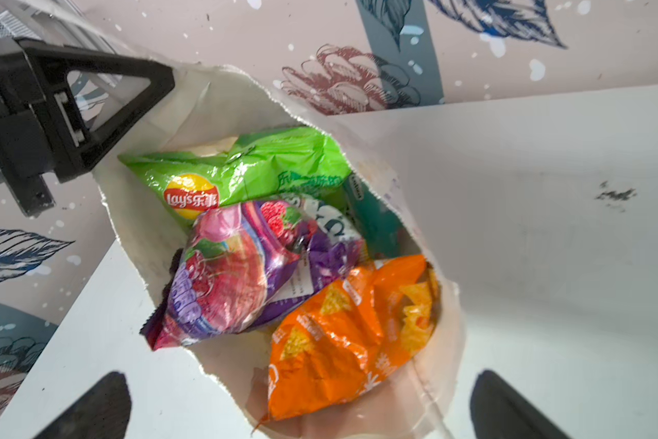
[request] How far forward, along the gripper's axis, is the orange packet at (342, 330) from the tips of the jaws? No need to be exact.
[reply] 3 inches
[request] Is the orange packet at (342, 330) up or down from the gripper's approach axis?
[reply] down
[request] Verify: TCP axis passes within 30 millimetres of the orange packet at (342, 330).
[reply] no
